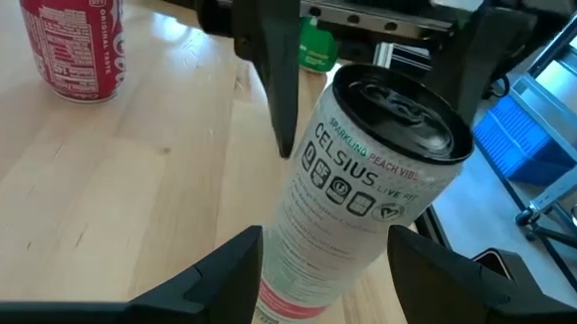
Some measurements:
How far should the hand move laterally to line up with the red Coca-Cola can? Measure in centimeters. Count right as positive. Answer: -16.9
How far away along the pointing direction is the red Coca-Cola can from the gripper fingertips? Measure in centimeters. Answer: 15.7
